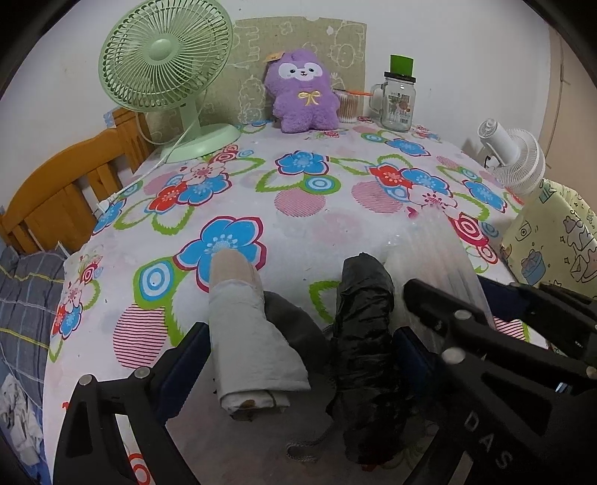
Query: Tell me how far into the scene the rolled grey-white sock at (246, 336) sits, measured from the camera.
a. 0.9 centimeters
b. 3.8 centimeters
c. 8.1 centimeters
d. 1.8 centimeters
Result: c.
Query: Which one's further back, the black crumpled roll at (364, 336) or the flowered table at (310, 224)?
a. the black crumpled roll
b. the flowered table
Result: b.
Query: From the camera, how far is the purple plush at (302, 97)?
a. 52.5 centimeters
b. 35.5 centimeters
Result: b.
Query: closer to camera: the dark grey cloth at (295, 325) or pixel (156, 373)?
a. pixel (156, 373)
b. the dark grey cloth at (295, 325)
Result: a.
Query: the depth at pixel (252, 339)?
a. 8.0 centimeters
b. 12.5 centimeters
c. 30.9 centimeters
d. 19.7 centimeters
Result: a.
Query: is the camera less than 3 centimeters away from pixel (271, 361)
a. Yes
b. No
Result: b.
